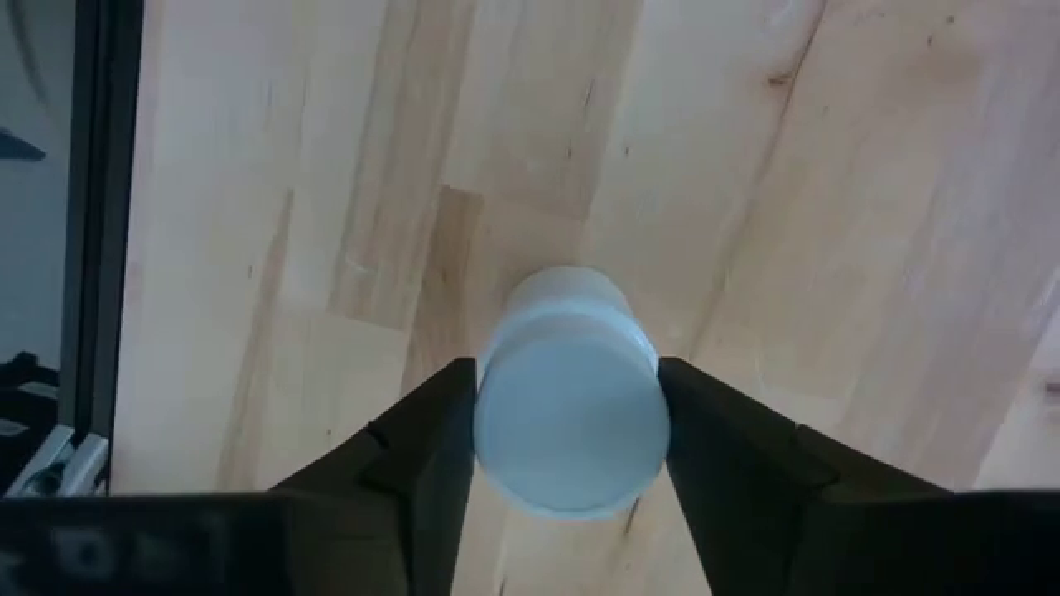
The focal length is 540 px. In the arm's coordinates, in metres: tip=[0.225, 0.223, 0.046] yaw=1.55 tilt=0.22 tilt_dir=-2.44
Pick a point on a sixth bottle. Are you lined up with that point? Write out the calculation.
Sixth bottle: at (570, 413)
Going straight down, the gripper lands at: (577, 388)
Offset right in the picture ~ -0.001 m
Offset up in the picture ~ 0.000 m
Picture right, in the arm's axes = (cos(yaw), sin(yaw)) = (cos(1.55), sin(1.55)) = (0.021, 1.000)
Picture up, in the arm's axes = (-sin(yaw), cos(yaw)) = (-1.000, 0.021)
Move = offset right * picture right + offset up * picture up = -0.001 * (0.021, 1.000) + 0.000 * (-1.000, 0.021) = (0.000, -0.001) m
New position = tip + move = (0.225, 0.223) + (0.000, -0.001) = (0.225, 0.222) m
Length of the move = sqrt(0.000**2 + (-0.001)**2) = 0.001 m
Lined up (within 0.02 m)? 0.001 < 0.02, so yes
